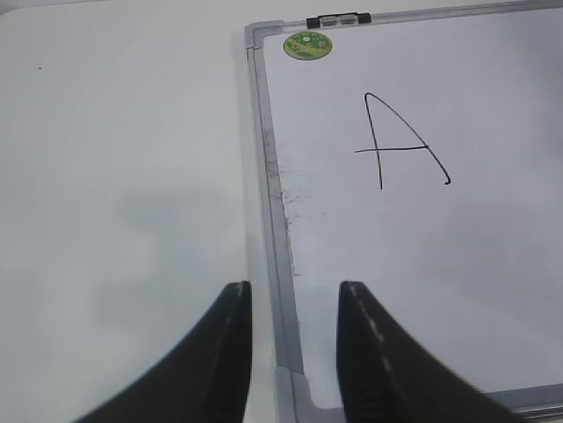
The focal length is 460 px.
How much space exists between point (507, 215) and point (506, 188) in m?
0.03

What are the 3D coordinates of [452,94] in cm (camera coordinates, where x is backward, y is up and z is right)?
(-48.1, 12.3, 18.0)

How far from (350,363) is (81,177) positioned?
15.03 inches

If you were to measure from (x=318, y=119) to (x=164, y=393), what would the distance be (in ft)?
1.35

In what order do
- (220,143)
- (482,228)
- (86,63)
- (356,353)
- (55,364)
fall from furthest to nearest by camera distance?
1. (86,63)
2. (220,143)
3. (482,228)
4. (55,364)
5. (356,353)

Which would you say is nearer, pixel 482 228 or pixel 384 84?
pixel 482 228

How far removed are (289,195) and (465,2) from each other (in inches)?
15.40

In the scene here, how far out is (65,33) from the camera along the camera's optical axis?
56.3 centimetres

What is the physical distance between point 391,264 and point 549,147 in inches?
8.12

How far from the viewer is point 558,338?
12.68 inches

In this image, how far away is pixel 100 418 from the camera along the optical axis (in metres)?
0.06

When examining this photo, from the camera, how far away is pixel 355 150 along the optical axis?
1.427ft

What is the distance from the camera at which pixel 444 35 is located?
546 mm

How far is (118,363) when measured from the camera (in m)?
0.32

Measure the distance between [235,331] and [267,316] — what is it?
25.2 centimetres

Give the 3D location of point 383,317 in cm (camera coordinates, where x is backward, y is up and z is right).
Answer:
(-9.8, -2.2, 2.1)

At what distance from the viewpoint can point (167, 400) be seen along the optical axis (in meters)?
0.07

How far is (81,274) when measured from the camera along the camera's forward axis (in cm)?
36.2

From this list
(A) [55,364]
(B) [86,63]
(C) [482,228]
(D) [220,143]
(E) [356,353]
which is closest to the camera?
(E) [356,353]

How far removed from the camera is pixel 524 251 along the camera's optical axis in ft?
1.20

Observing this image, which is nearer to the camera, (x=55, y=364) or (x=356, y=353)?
(x=356, y=353)

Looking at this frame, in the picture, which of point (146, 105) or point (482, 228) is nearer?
point (482, 228)

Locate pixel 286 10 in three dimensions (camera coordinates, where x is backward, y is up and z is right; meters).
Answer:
(-0.587, 0.259, 0.006)
